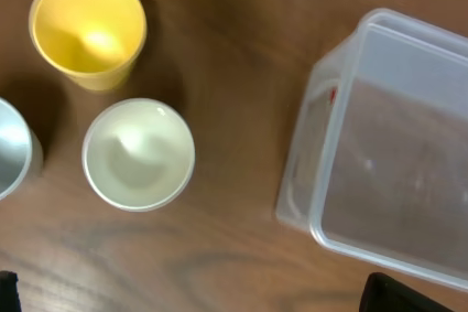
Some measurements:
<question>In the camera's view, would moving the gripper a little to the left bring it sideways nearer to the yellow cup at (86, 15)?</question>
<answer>Yes.</answer>
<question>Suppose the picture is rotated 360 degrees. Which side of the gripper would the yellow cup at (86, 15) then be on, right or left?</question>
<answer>Left.</answer>
